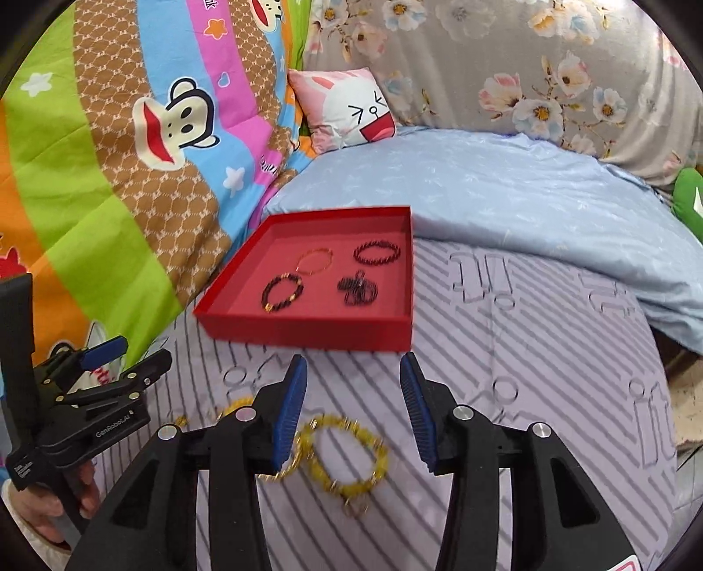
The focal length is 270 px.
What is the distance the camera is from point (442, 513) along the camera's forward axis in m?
0.142

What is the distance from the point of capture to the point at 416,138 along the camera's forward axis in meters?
0.847

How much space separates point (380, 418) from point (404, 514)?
8.6 centimetres

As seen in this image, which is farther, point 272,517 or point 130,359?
point 130,359

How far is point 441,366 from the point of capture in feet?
0.787

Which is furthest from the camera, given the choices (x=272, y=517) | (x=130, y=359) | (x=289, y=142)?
(x=289, y=142)

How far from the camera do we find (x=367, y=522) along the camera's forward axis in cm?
14.7

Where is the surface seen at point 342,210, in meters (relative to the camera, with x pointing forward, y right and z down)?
(0.422, -0.017, -0.137)

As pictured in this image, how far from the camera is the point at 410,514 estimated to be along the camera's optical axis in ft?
0.480

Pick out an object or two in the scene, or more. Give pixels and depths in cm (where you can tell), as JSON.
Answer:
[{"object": "floral cushion", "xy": [527, 79]}, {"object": "pink pillow", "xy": [347, 108], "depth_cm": 76.0}, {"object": "gold chain", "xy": [288, 470]}, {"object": "light blue duvet", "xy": [505, 189], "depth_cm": 45.9}, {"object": "red tray", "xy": [308, 336], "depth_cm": 26.2}, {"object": "yellow bead bracelet", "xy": [347, 457]}]

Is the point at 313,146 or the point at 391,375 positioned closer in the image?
the point at 391,375

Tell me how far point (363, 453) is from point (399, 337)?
0.351 feet

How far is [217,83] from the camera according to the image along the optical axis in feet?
1.289

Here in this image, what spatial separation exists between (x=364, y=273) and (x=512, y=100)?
3.244 feet

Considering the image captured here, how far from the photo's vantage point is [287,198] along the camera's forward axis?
1.725 ft

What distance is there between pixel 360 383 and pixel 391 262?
0.626 ft

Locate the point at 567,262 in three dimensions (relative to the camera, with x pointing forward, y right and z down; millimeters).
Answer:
(322, 329, -51)

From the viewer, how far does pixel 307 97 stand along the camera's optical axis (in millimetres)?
727
